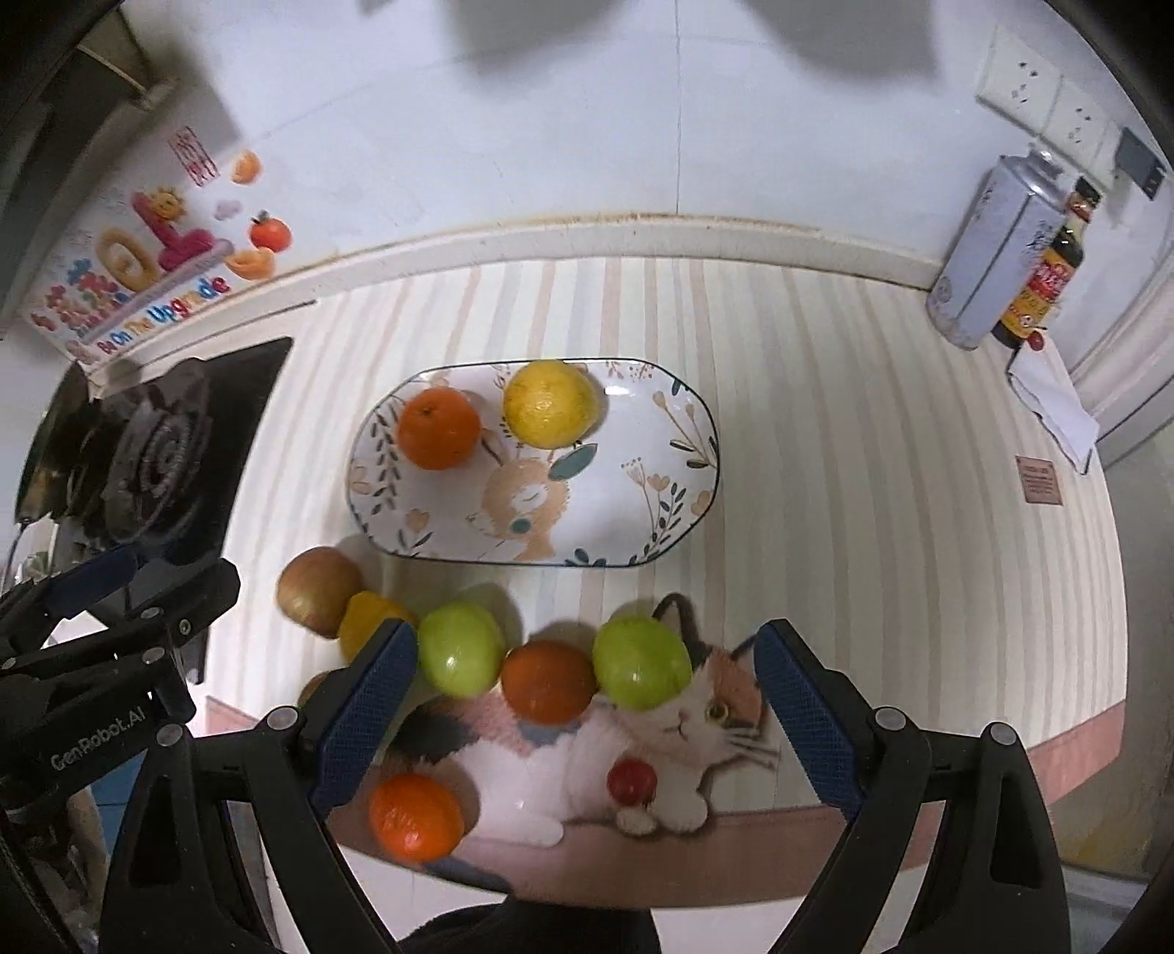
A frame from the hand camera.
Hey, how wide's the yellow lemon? 2.4 inches
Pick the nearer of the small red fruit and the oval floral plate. the small red fruit
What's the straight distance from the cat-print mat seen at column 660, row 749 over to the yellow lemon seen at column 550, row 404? 9.1 inches
